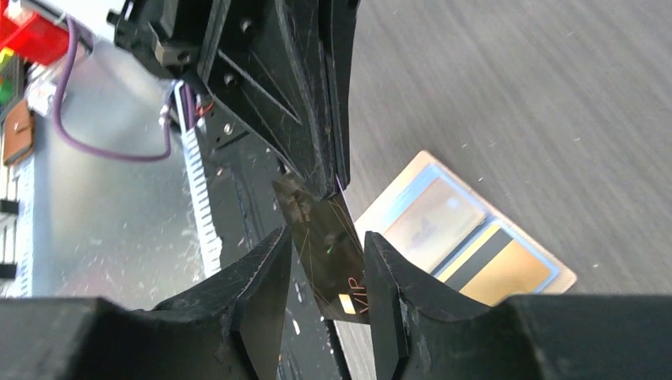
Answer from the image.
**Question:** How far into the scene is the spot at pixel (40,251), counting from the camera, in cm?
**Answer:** Depth: 56.7cm.

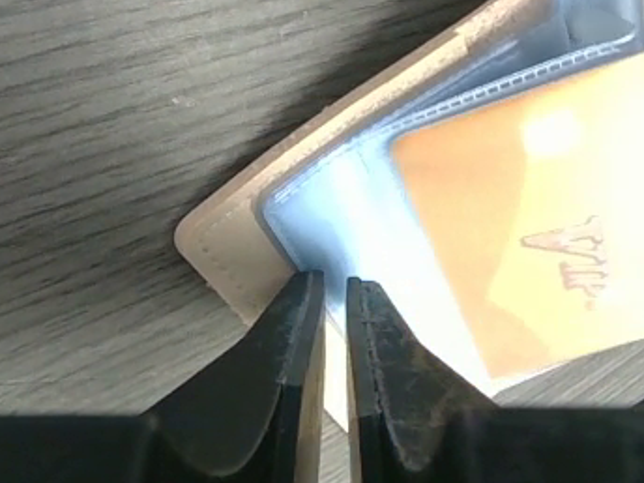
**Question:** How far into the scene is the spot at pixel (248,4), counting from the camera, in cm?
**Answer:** Depth: 12.1cm.

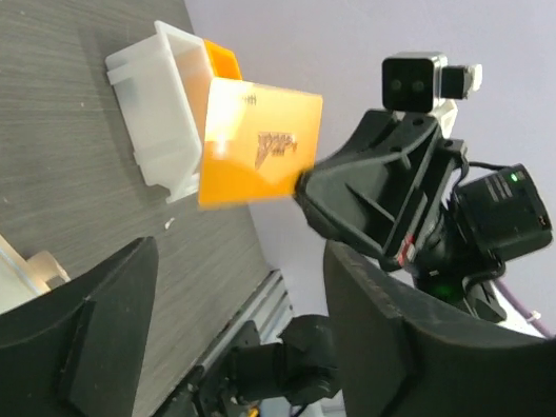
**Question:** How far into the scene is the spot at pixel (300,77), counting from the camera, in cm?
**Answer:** Depth: 77.7cm.

